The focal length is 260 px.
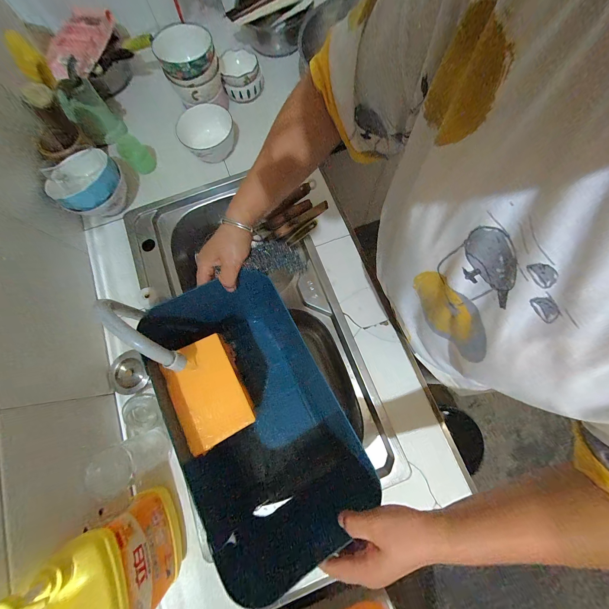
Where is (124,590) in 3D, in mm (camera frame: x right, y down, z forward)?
(-229, 364, 326)

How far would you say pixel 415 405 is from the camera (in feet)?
1.653

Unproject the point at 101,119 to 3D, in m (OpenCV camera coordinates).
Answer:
(-0.497, -0.453, 0.629)

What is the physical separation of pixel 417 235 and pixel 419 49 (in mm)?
150

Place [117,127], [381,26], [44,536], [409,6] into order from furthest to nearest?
1. [117,127]
2. [44,536]
3. [381,26]
4. [409,6]

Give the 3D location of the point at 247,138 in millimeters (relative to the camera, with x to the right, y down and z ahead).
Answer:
(-175, -509, 787)

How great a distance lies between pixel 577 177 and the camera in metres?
0.147

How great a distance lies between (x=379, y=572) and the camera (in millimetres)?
254

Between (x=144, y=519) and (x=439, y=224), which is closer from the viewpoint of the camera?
(x=439, y=224)

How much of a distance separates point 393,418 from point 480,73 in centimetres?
49.9

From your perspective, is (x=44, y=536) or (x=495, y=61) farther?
(x=44, y=536)

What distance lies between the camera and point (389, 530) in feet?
0.863

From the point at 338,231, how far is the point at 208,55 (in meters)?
0.446

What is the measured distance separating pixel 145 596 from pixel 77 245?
0.643 metres

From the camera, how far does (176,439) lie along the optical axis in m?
0.327

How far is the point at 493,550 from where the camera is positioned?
0.818 ft

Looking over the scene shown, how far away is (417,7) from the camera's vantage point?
0.646 feet

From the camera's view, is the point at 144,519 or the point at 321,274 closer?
the point at 144,519

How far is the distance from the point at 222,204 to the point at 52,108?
0.359 meters

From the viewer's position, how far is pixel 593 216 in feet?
0.483

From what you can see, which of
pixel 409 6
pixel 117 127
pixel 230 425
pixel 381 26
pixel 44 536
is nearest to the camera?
pixel 409 6

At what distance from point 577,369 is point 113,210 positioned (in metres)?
0.811

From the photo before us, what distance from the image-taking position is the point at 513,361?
0.723ft
